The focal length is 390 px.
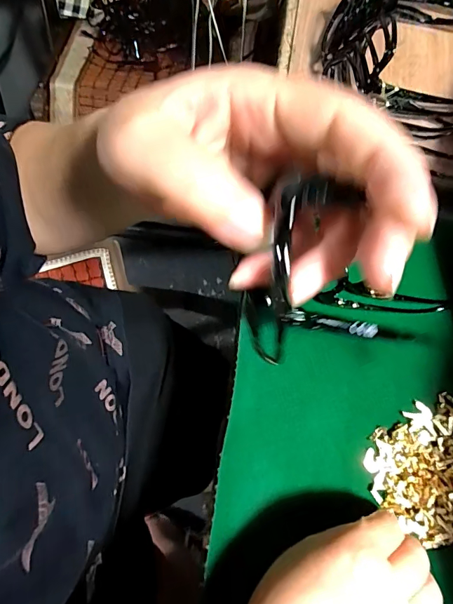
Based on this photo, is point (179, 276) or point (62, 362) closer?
point (62, 362)

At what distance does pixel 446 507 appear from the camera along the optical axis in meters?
0.298

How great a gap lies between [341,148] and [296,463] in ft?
0.847

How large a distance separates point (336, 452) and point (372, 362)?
0.073m

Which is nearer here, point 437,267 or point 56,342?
point 56,342

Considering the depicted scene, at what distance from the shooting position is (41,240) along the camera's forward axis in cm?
27.7

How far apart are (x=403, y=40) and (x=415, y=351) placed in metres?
0.306

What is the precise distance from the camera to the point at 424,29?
36.7cm

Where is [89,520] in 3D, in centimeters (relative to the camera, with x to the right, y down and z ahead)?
(-10.1, 15.8, 31.5)

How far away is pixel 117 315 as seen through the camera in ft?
1.473

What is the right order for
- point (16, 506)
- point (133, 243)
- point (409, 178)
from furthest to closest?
point (133, 243)
point (16, 506)
point (409, 178)

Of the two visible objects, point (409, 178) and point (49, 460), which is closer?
point (409, 178)

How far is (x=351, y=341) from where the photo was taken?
0.319 metres

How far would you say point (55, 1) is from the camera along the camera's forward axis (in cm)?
75.4

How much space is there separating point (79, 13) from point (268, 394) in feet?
2.841

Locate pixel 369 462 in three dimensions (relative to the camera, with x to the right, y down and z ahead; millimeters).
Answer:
(105, 115, 304)

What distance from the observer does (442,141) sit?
35.7 centimetres

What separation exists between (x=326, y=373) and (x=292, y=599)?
0.460 feet

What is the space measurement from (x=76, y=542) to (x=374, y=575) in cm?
20.2

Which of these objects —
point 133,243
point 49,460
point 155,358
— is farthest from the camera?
point 133,243

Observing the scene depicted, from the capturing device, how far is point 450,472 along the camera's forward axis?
29.5 cm

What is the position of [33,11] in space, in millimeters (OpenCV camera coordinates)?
(-576, -866, 1071)

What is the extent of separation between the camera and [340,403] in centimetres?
31.5
